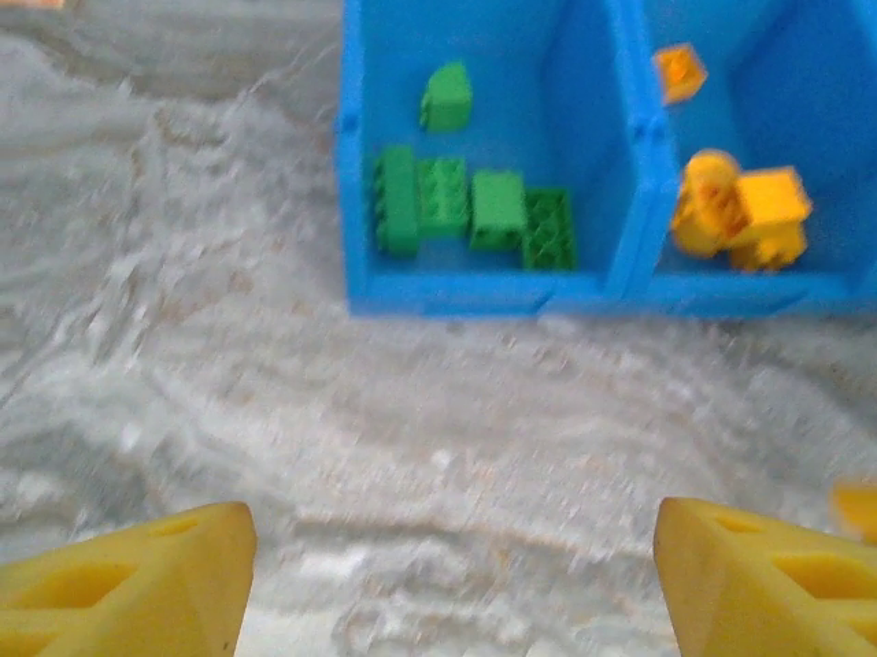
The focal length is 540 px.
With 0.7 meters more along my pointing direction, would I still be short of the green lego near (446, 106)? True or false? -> False
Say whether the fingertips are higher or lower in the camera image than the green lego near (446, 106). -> Lower
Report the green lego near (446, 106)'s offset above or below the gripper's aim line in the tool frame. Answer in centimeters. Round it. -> Up: 5 centimeters
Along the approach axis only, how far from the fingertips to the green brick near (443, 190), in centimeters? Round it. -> Roughly 28 centimeters
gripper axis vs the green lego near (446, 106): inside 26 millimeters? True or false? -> False
